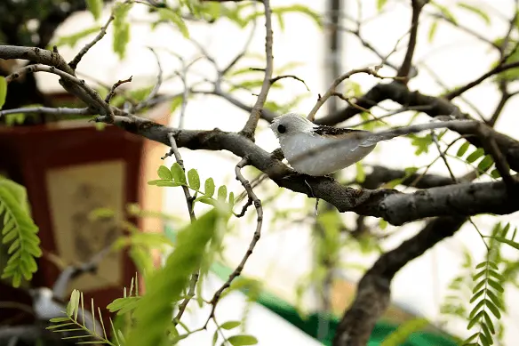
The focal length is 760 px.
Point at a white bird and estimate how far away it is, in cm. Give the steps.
Pixel: (330, 143)
Edges: (280, 145), (456, 122)
Size in pixels = sqrt((456 - 280)**2 + (145 - 122)**2) = 177 px
Physical size ~ 11.6 cm
Depth = focal length * physical size / size in pixels = 760 * 11.6 / 177 = 49.8 cm
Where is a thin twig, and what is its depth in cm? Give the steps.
Pixel: (253, 241)
Edges: (205, 325), (248, 159)
Size in pixels = sqrt((248 - 205)**2 + (325 - 159)**2) = 171 px
Physical size ~ 11.0 cm
Depth = focal length * physical size / size in pixels = 760 * 11.0 / 171 = 48.9 cm
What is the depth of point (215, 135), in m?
0.56
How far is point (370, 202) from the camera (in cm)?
49.8
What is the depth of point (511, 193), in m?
0.45
